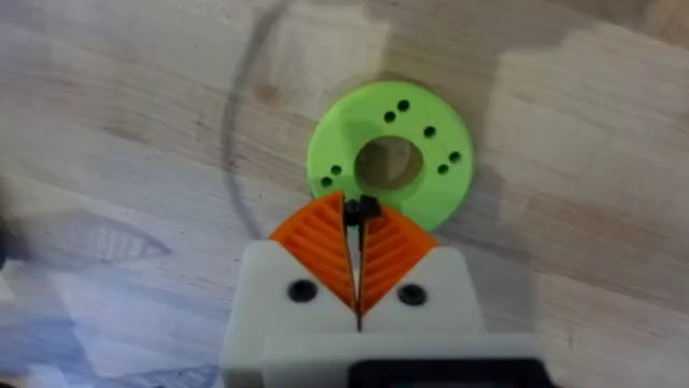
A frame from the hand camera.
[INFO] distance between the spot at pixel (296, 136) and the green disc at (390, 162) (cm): 5.6
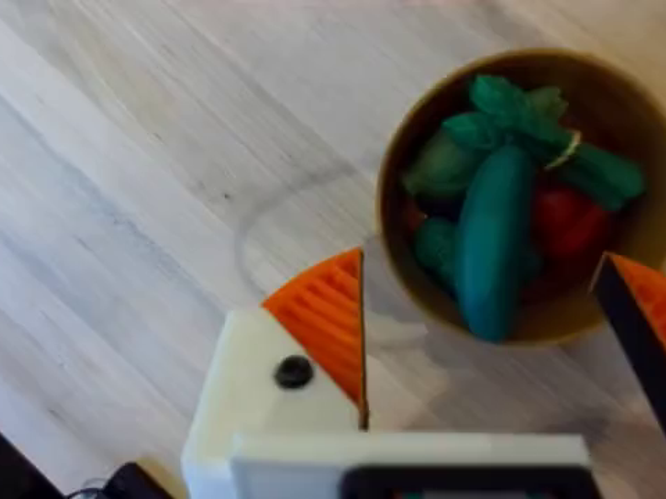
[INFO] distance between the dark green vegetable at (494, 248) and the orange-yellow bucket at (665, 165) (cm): 9.5
